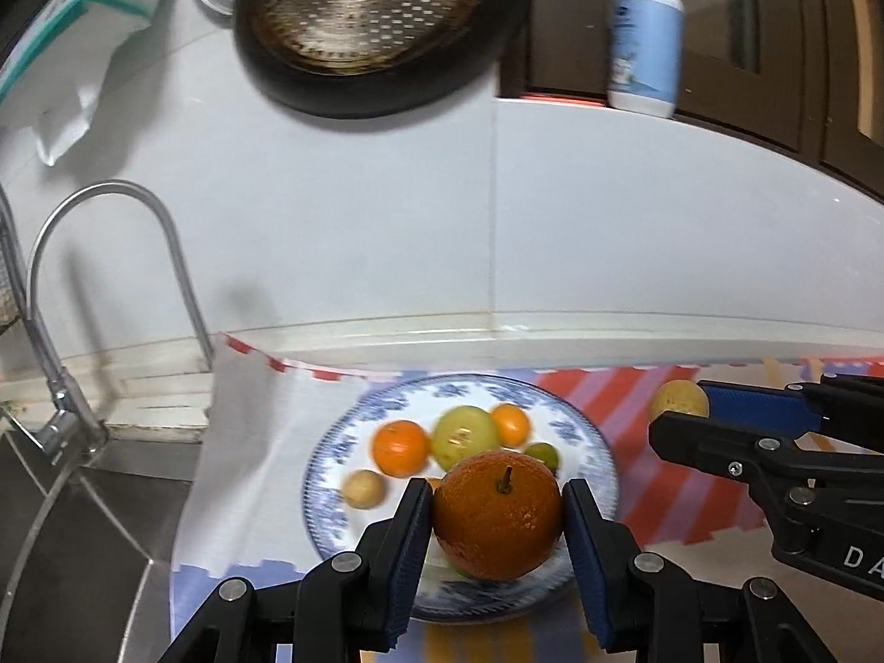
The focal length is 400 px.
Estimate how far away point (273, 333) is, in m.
0.333
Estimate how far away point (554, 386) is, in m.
0.352
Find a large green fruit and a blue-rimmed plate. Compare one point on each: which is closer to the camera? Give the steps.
Large green fruit: pixel (467, 432), depth ≈ 24.8 cm
Blue-rimmed plate: pixel (449, 597), depth ≈ 19.1 cm
Compare the depths: 19.1 < 24.8
Closer to the camera: blue-rimmed plate
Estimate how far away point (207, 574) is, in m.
0.205
